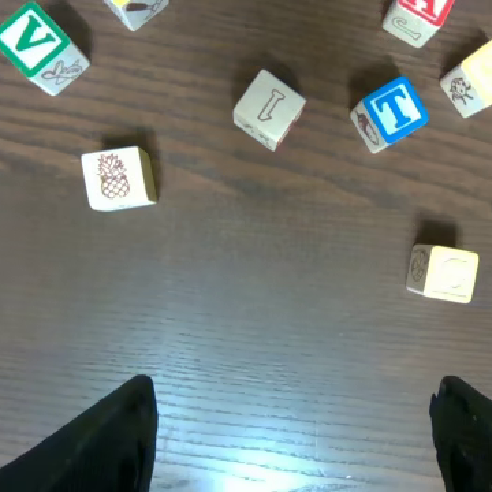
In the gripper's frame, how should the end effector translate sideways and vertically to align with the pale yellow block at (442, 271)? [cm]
Right by 8.8 cm and down by 5.4 cm.
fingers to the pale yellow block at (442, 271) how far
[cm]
About 18.5 cm.
